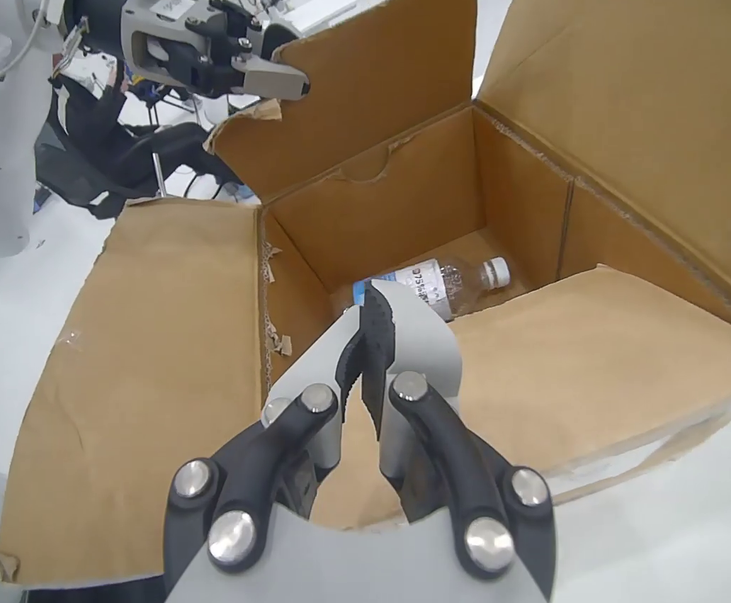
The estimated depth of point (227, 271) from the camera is 27.7 centimetres.
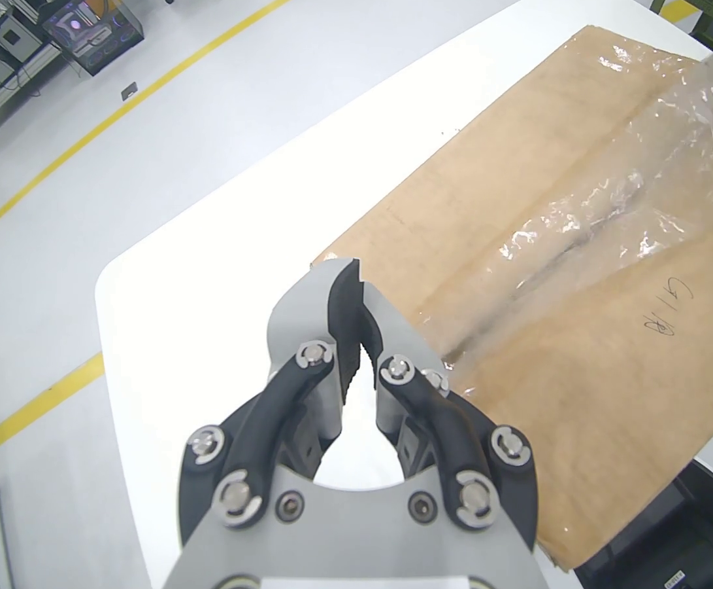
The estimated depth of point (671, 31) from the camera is 38.2 centimetres.
